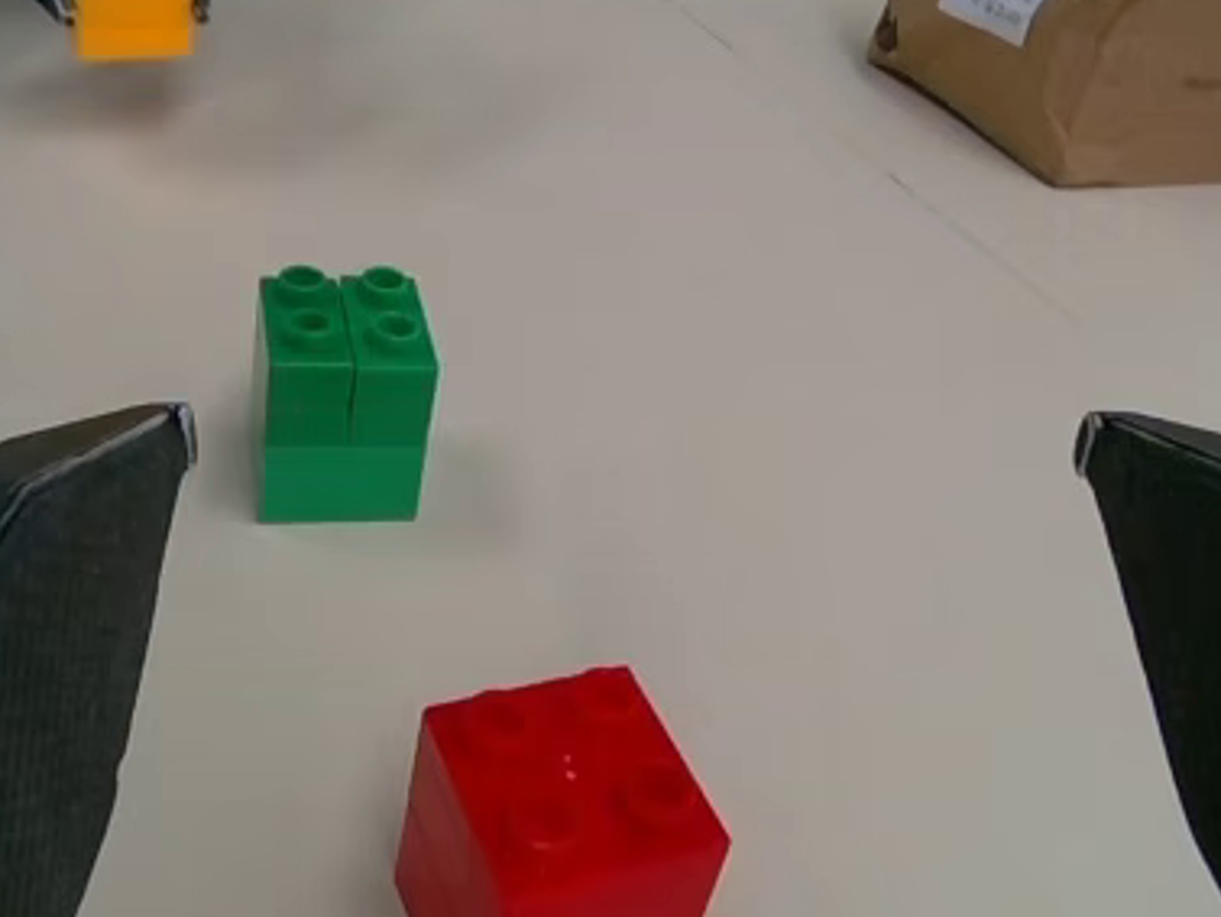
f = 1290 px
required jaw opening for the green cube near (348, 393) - 0.031 m
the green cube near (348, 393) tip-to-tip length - 0.048 m
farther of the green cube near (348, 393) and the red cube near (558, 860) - the green cube
